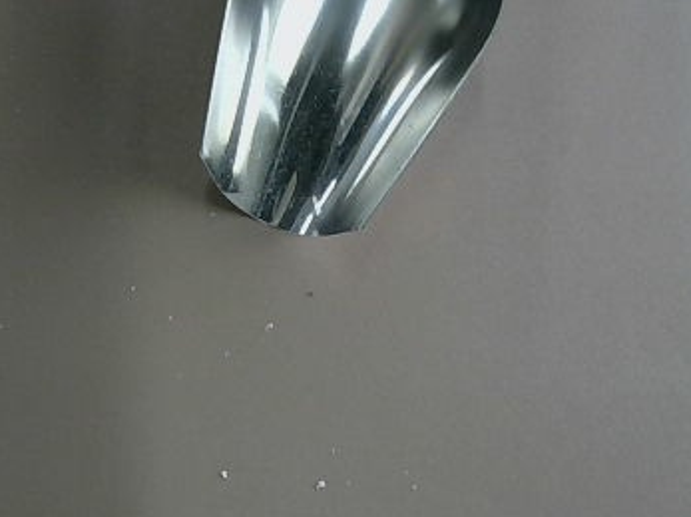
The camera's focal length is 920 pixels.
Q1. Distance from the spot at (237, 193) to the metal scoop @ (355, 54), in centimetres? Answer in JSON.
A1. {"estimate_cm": 6.9}

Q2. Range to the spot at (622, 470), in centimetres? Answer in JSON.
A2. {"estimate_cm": 38.2}

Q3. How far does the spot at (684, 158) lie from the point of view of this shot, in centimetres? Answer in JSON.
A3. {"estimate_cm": 38.5}

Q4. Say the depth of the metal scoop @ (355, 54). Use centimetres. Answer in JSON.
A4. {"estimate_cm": 35.1}

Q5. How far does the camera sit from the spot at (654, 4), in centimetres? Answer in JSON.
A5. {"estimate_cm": 38.5}

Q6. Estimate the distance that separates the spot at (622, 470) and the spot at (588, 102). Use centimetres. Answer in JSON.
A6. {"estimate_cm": 15.3}

